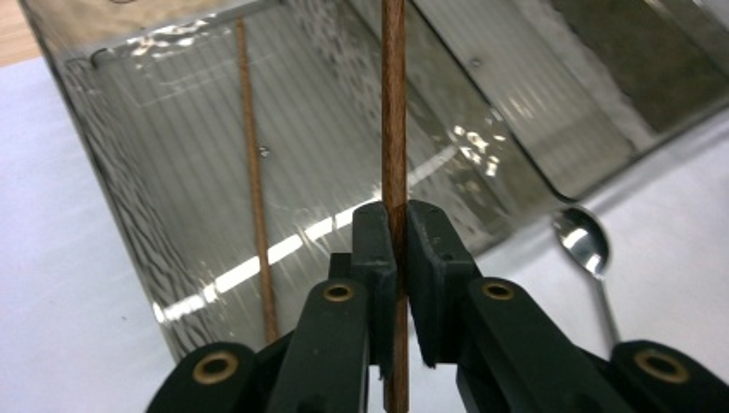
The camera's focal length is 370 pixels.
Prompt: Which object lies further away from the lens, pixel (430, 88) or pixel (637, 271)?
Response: Pixel (637, 271)

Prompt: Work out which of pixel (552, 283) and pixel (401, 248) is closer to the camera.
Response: Pixel (401, 248)

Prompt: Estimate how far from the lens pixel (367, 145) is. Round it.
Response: 27 centimetres

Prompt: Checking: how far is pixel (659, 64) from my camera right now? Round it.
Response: 25 centimetres

